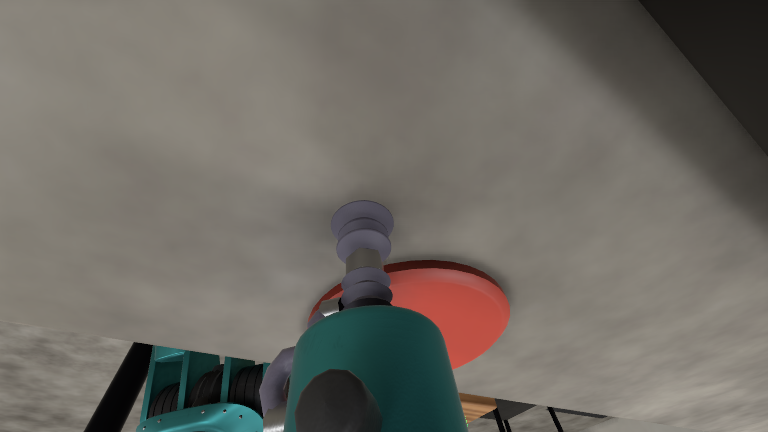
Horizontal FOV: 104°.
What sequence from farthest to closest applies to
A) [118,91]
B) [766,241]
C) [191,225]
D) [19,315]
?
[766,241] > [19,315] > [191,225] > [118,91]

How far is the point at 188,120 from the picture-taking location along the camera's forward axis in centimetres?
8.9

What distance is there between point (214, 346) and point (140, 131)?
12.4 centimetres

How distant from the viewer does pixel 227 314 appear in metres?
0.149

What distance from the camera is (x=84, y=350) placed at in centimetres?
179.7

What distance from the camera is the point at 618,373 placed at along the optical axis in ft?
0.824

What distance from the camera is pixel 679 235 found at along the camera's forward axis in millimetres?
145

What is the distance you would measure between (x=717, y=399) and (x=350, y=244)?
47.3 centimetres

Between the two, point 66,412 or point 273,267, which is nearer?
point 273,267

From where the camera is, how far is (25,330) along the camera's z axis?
1628mm

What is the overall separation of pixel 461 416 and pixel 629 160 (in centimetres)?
11.1

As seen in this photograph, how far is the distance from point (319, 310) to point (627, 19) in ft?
0.391

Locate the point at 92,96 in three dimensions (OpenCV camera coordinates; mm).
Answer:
(-79, -32, 82)

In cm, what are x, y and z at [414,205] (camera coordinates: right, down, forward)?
(1.2, -0.4, 11.7)

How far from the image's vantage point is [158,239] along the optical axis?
11.5 cm

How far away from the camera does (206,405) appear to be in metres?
0.544

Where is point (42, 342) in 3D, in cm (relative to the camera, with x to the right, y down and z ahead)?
(-191.6, 71.0, 170.8)

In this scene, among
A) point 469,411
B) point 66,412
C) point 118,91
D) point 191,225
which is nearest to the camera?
point 118,91

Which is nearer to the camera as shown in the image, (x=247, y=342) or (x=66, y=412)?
(x=247, y=342)

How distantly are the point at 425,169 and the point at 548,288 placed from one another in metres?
0.107

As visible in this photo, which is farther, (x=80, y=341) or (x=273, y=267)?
(x=80, y=341)

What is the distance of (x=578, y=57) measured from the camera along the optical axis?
0.290 ft

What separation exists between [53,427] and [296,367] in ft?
12.705
